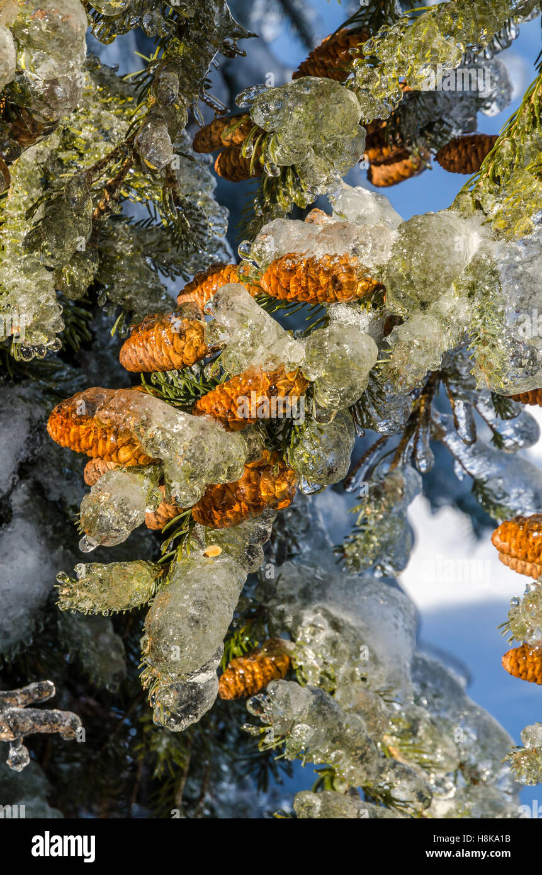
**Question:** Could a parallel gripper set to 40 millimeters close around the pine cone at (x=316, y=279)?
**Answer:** Yes

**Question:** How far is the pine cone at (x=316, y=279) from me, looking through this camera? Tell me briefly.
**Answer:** Measured from the camera, the pine cone at (x=316, y=279) is 415 millimeters away.

